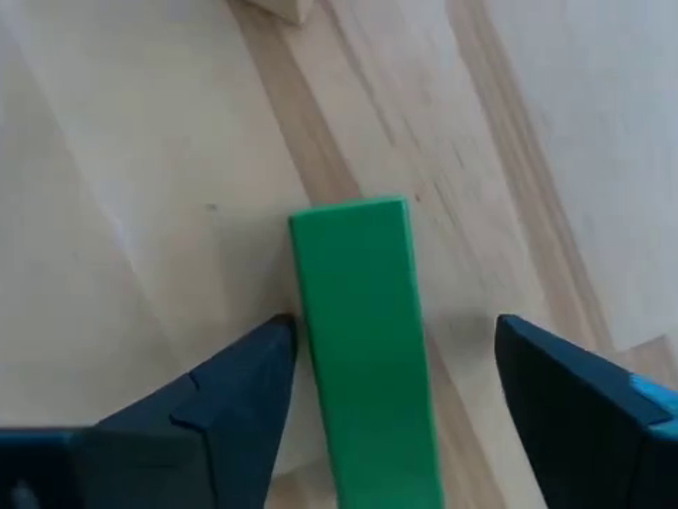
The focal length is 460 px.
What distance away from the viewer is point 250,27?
94mm

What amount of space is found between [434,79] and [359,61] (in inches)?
0.64

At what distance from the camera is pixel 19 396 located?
0.355ft

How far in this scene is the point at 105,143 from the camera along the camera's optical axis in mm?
98

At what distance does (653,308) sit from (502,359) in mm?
43

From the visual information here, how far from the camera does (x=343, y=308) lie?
0.09 meters

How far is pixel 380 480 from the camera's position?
9.7cm

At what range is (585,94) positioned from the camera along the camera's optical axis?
0.323 feet

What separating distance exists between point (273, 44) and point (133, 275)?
2.29 inches

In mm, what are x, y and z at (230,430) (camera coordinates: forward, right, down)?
(67, -16, 26)

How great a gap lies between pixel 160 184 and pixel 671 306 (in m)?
0.12

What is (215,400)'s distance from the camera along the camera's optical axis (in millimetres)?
66

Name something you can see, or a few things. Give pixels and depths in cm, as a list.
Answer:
- green bar block [362, 340]: 9.1 cm

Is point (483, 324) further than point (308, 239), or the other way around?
point (483, 324)

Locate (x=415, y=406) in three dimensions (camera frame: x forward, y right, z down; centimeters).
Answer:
(9.4, 1.6, 3.1)

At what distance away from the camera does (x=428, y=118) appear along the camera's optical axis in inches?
3.88
